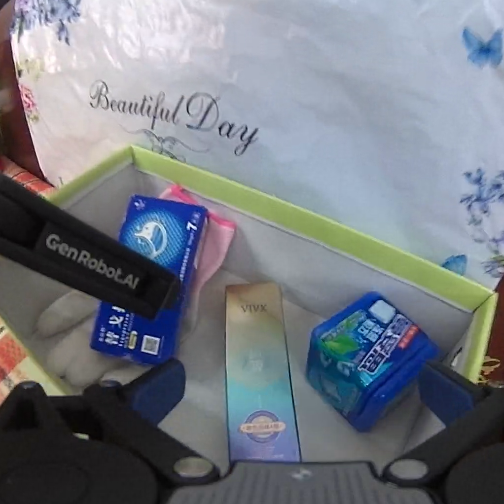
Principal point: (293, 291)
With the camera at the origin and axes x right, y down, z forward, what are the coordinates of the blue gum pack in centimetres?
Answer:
(3.3, 4.2, 18.4)
